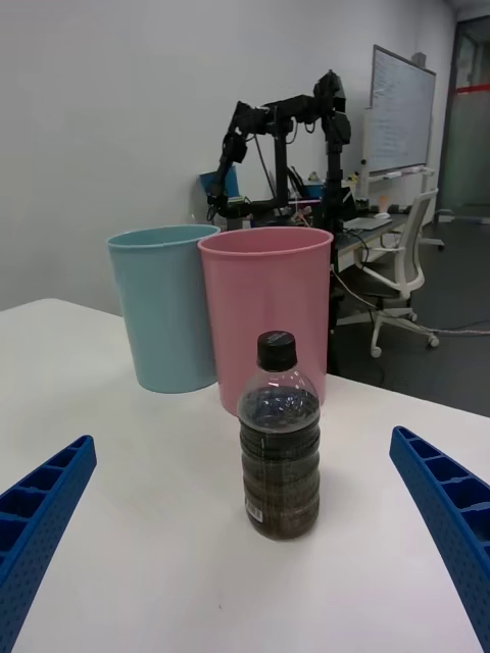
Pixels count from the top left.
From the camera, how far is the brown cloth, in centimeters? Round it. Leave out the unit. No brown cloth in this image
Give the pixel coordinates of a bottle. (279, 449)
